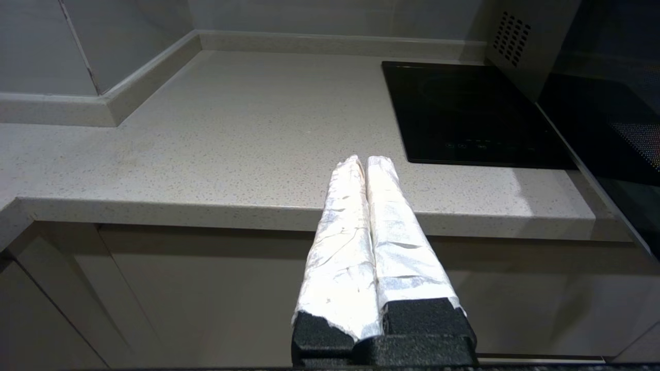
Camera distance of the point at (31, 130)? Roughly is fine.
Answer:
19 in
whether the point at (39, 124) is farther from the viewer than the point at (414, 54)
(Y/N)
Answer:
N
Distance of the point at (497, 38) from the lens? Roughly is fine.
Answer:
30 in
